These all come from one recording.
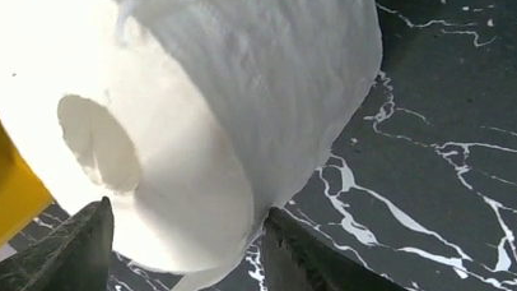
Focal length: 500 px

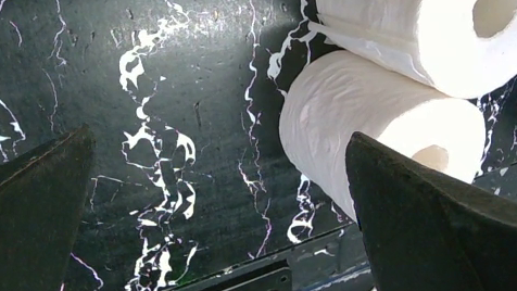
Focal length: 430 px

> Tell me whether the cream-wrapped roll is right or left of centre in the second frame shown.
Right.
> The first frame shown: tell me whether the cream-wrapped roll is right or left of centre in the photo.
Left.
